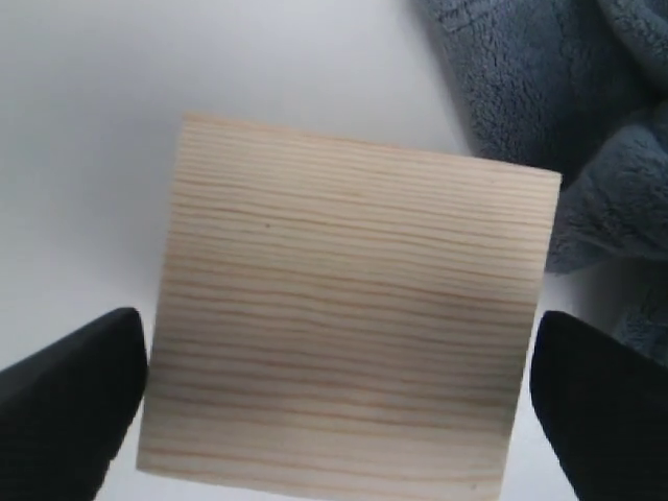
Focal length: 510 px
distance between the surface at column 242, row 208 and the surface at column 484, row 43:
11.0 centimetres.
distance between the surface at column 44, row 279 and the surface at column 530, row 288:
16.6 centimetres.
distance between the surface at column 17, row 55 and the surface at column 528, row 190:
17.4 centimetres.
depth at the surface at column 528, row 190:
10.3 centimetres.
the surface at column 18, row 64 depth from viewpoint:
17.9 centimetres.
